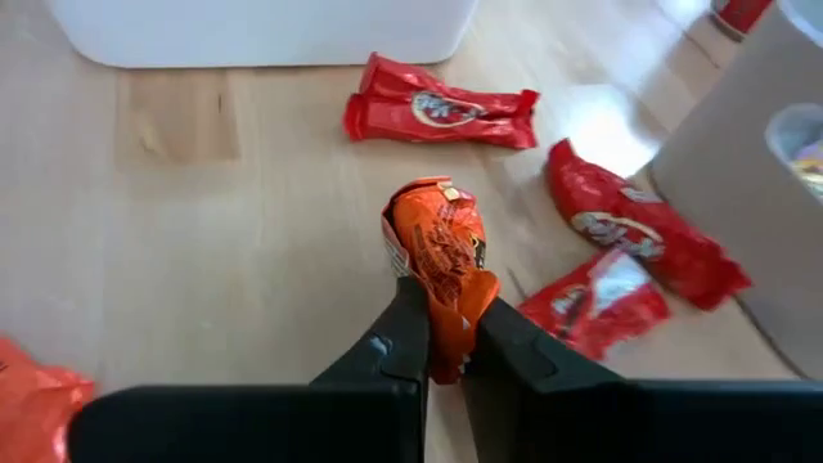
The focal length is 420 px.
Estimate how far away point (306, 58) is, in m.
0.191
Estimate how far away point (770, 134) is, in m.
0.147
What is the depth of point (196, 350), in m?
0.120
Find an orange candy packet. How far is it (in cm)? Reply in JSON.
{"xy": [439, 257], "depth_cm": 10.2}
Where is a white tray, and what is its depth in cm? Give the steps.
Position in the image: (257, 30)
Endpoints: (66, 34), (463, 34)
Span in the image = 463 - 66 = 397 px
Real span: about 16.6 cm
Depth = focal length * real span / span in the image = 420 * 16.6 / 397 = 17.6 cm
